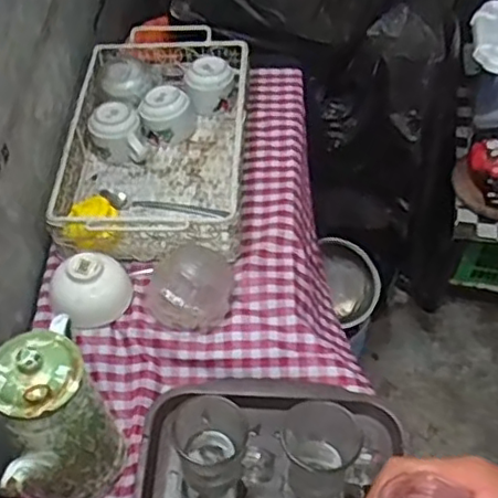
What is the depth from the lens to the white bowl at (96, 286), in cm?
87.8
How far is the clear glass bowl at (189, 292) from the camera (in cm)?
86.0
